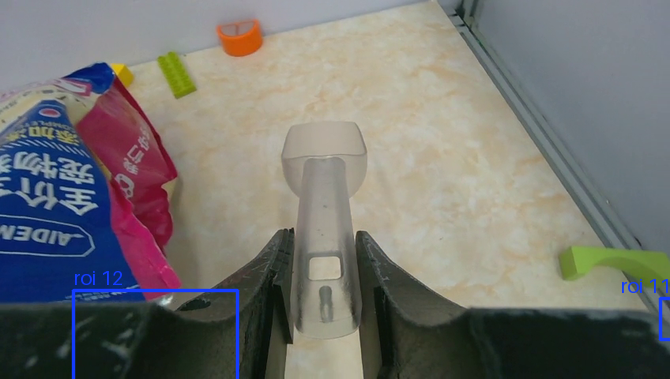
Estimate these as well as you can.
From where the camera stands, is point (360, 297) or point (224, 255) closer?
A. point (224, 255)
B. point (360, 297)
B
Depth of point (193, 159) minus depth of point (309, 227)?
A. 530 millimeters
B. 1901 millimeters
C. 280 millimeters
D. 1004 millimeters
C
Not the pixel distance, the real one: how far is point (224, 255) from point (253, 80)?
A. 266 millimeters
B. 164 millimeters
A
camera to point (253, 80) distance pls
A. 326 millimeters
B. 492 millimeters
B
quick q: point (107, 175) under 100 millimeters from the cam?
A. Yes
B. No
B
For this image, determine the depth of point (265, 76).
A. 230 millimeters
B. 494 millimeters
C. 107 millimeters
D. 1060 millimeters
B
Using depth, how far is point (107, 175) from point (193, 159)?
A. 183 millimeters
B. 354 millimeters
A
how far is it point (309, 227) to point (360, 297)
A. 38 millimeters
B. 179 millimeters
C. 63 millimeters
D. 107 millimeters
A
